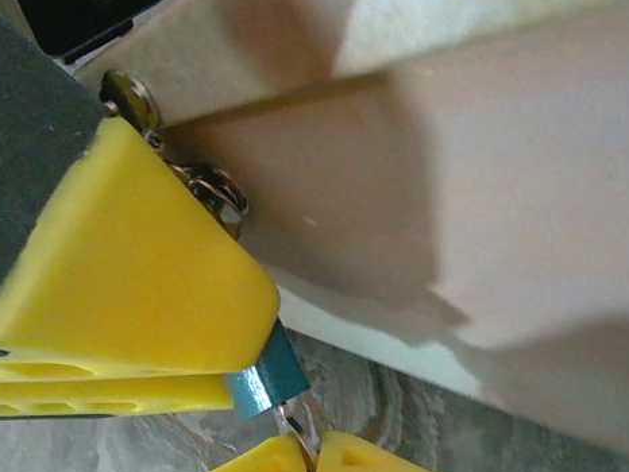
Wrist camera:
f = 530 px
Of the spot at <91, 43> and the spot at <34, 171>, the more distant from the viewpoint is the spot at <91, 43>.
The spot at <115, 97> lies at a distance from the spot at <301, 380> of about 5.4cm.
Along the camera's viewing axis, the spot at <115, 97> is 8.5cm out.
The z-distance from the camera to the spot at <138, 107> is 8.4cm.
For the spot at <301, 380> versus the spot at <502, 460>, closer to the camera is the spot at <301, 380>.
